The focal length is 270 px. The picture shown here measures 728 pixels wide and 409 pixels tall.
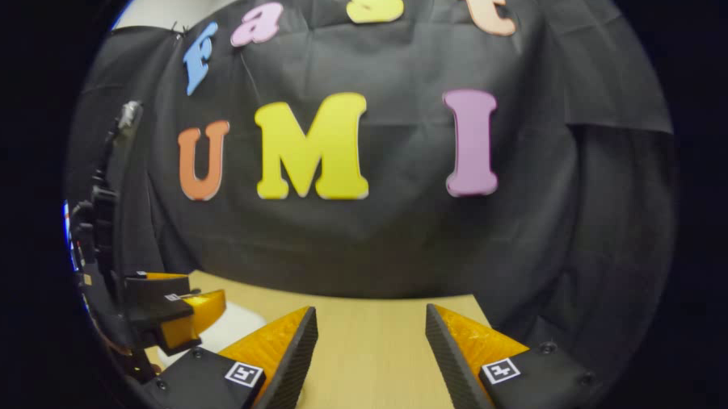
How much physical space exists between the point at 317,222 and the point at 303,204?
0.073 metres

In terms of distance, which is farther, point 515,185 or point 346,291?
point 346,291

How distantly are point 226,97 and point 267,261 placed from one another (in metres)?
0.645

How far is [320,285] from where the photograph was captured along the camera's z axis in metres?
0.817

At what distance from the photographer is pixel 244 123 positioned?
29.18 inches

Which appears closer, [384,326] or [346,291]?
[384,326]

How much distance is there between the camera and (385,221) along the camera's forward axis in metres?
0.726

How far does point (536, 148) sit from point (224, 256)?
3.640 feet

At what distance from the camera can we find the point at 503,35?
559 mm

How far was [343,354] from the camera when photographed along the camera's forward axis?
547mm

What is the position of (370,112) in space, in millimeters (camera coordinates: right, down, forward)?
(17, -282, 675)

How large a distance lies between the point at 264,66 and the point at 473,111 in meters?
0.647

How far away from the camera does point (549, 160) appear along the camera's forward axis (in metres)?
0.634

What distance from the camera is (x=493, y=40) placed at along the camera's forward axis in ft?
1.868

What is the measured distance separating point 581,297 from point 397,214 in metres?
0.733

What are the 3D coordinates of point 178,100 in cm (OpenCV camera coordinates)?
(-70.8, -46.3, 74.7)

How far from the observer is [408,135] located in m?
0.675

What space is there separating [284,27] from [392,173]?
65.8cm

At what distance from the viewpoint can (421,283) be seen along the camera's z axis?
0.763 meters

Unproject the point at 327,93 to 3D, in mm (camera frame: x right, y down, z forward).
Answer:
(-102, -354, 680)
